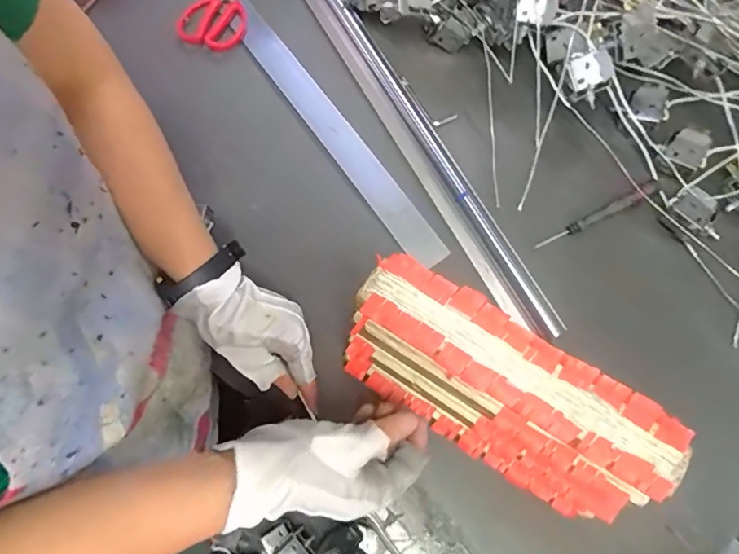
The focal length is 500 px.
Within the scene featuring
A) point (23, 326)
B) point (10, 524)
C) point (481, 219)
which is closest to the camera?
point (23, 326)

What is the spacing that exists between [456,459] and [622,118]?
1.284 feet

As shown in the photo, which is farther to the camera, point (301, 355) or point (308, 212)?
point (308, 212)

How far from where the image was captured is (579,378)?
343mm

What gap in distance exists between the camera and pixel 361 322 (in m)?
0.40

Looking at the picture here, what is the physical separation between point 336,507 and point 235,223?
32.3 centimetres

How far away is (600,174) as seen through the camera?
0.54 meters

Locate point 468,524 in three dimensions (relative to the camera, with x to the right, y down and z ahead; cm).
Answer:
(8.5, 21.2, 42.8)

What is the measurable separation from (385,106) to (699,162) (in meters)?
0.33

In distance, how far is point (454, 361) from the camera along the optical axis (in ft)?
1.16

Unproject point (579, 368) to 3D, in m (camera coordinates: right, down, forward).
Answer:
(0.146, 0.063, 0.345)

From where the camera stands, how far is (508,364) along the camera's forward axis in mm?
348

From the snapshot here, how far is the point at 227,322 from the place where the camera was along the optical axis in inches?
15.70

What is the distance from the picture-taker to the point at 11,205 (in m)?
0.23

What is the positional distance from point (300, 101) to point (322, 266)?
0.640ft

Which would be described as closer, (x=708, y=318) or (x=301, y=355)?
(x=301, y=355)

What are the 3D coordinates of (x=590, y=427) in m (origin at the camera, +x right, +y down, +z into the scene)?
(0.149, 0.101, 0.336)

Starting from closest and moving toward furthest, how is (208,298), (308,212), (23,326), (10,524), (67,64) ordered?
1. (23,326)
2. (10,524)
3. (67,64)
4. (208,298)
5. (308,212)

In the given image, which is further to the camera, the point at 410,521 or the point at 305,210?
the point at 305,210

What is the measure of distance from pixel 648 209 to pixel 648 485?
295mm

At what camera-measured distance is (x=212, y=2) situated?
1.978 feet

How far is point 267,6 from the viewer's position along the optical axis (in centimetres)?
61.8

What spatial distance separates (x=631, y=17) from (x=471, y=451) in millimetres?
435
